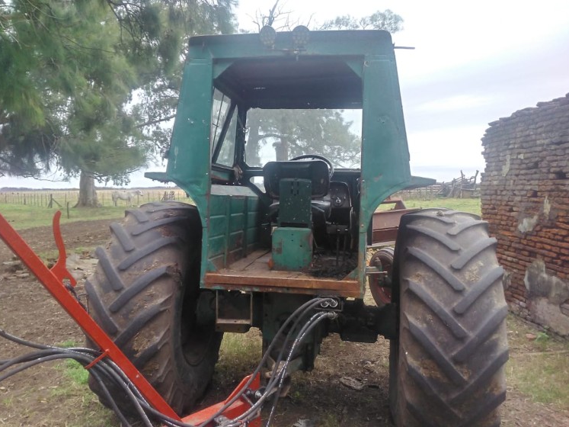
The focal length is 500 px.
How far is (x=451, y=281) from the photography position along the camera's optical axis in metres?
2.57

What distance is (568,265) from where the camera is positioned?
5717mm

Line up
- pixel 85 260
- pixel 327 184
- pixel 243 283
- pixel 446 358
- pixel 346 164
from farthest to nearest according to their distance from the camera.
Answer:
pixel 85 260
pixel 346 164
pixel 327 184
pixel 243 283
pixel 446 358

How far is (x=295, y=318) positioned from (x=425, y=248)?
95 cm

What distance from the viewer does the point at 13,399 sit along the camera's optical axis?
3.68 meters

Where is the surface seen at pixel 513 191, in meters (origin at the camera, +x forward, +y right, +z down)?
(6.87, 3.12, -0.30)

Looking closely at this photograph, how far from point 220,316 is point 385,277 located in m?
1.83

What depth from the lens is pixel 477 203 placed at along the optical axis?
83.3 ft

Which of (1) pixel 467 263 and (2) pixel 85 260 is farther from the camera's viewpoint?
(2) pixel 85 260

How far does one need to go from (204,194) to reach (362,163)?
3.14ft

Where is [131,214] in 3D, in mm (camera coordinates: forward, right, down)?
(3245, -985, 7)

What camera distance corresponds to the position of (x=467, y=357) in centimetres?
246

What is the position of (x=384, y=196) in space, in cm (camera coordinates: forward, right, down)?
(294, 58, -10)

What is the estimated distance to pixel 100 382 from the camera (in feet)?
7.57

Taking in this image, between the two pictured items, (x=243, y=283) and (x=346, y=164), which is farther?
(x=346, y=164)

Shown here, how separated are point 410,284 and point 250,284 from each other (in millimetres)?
927

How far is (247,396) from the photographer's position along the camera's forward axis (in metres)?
2.68

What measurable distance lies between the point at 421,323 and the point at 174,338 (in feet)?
4.81

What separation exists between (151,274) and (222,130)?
172 centimetres

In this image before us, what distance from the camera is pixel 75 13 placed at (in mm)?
6221

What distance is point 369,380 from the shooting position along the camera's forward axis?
13.9 feet

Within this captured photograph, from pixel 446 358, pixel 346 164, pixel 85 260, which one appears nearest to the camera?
pixel 446 358

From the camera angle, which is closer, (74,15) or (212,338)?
(212,338)
